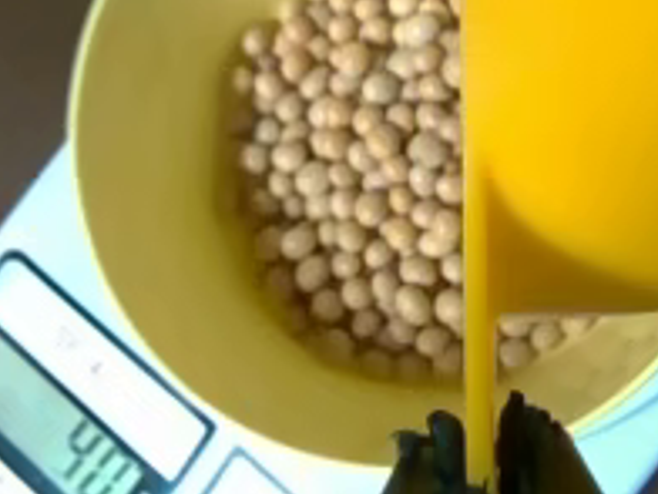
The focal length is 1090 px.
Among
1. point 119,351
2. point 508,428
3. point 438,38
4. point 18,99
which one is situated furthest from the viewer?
point 18,99

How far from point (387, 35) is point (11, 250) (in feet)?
0.359

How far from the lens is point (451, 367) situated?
0.211 meters

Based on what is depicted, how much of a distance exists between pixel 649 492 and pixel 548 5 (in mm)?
176

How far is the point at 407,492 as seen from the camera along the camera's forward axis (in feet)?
0.274

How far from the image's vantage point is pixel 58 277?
26.7 centimetres

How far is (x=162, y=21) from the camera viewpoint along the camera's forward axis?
0.680 feet

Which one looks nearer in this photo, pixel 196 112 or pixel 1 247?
pixel 196 112

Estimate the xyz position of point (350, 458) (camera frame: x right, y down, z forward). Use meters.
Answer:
(0.004, 0.033, 0.179)

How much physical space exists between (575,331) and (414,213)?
0.038 meters

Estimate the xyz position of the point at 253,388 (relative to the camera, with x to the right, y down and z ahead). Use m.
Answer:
(-0.012, 0.024, 0.195)

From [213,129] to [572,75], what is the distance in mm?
136

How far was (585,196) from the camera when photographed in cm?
9.5

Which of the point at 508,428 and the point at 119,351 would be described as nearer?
the point at 508,428

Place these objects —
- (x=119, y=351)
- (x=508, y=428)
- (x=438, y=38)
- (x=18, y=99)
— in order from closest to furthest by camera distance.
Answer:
(x=508, y=428) < (x=438, y=38) < (x=119, y=351) < (x=18, y=99)

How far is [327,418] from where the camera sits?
19.2cm

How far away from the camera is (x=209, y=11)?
216 millimetres

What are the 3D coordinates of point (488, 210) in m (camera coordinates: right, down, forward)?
(0.014, -0.003, 0.095)

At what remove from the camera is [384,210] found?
0.213 metres

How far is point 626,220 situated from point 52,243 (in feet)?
0.640

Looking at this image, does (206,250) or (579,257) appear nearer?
(579,257)

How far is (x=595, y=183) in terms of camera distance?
0.094 m

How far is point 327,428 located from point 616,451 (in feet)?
0.226
